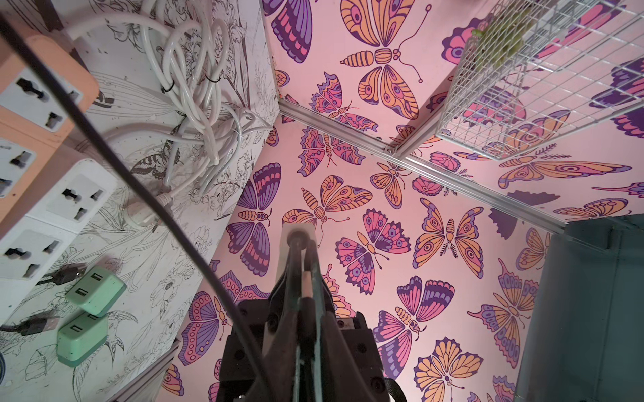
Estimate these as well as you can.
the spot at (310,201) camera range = 0.702 m.
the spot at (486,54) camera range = 0.259 m.
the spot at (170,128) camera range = 0.308 m.
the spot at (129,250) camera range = 0.320 m.
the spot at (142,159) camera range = 0.281 m.
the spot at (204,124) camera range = 0.323 m.
